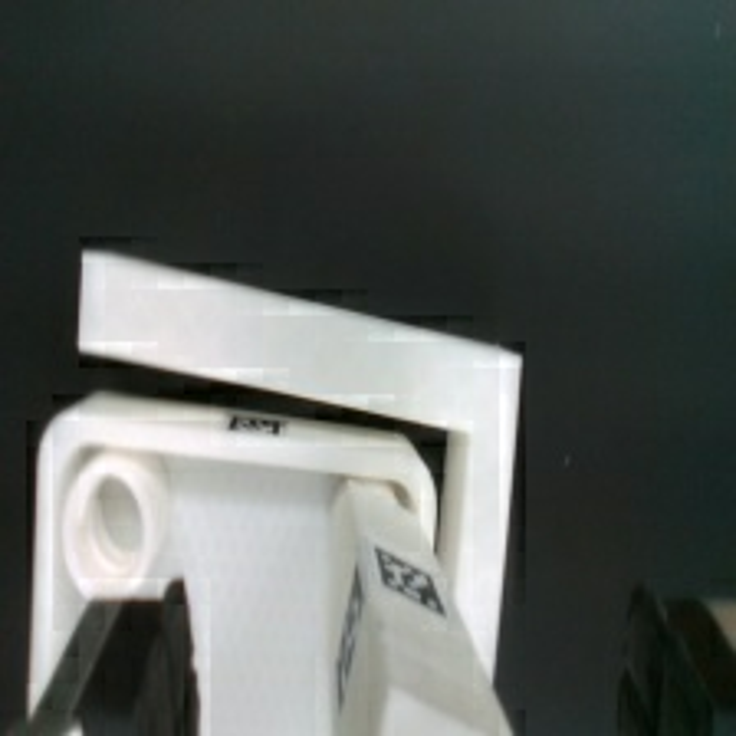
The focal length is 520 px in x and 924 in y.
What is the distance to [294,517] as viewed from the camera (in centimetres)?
22.9

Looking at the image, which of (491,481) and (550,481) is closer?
(491,481)

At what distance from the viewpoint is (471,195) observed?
0.771 ft

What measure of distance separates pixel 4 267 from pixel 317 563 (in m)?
0.144

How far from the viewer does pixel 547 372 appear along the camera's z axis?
0.803ft

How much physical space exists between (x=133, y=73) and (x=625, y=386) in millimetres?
234

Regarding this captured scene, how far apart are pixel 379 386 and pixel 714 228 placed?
0.175 meters

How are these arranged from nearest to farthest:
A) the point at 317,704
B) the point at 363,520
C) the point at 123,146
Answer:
the point at 363,520
the point at 123,146
the point at 317,704

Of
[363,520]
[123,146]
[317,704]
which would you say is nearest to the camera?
[363,520]

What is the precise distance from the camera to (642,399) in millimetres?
252

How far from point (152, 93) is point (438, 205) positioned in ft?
0.405

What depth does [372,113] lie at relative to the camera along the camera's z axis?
22.7cm

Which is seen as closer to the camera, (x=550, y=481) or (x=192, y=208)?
(x=192, y=208)

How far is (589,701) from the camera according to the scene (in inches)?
10.19

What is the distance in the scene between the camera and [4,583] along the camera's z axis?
8.48 inches

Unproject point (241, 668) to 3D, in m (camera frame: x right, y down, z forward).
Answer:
(-0.058, 0.076, 0.230)

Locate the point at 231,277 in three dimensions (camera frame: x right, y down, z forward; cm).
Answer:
(-6.1, -2.0, 22.2)

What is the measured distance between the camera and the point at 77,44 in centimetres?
20.9

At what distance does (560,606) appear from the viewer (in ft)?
0.830

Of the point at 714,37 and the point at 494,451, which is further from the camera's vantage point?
the point at 714,37

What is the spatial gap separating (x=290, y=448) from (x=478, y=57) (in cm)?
12.7

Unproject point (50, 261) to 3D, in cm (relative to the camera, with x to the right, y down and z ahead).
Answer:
(-13.1, -2.3, 21.1)

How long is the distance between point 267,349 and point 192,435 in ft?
0.113
